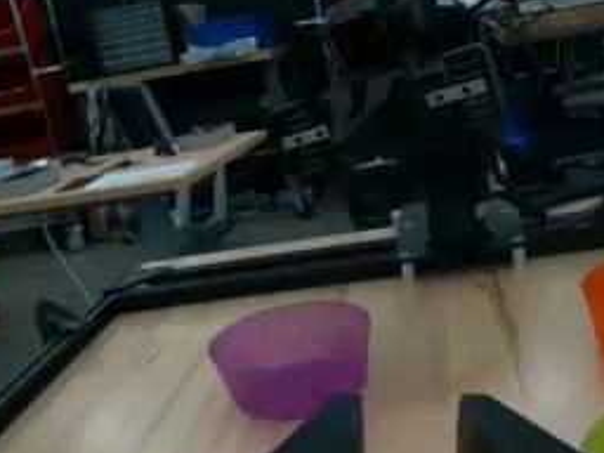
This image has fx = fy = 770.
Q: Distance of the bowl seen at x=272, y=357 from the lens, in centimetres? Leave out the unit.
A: 57.6
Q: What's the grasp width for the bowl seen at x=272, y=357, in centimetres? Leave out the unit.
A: 11.1
